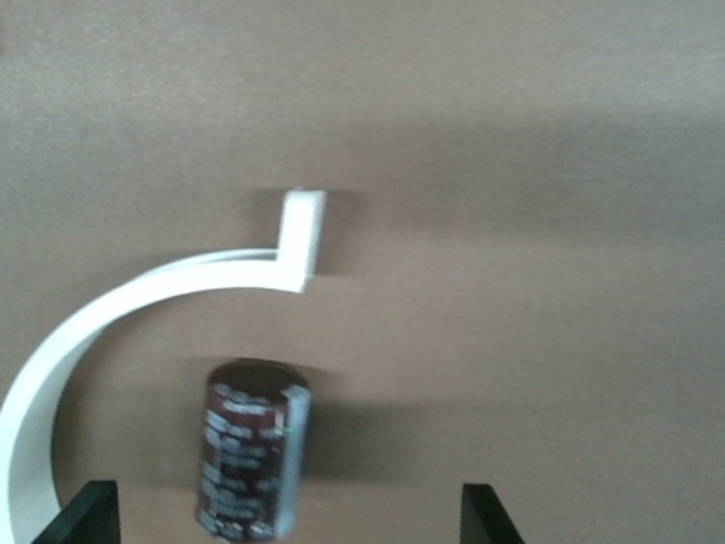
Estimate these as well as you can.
Would pulling the dark cylindrical electrolytic capacitor located at (249, 451) toward the white curved plastic strip located at (36, 379) mean dragging it to the right in the image?
No
If the white curved plastic strip located at (36, 379) and the dark cylindrical electrolytic capacitor located at (249, 451) got mixed up and traded places, where would the dark cylindrical electrolytic capacitor located at (249, 451) sit relative to the white curved plastic strip located at (36, 379) afterward, right or left?
Left
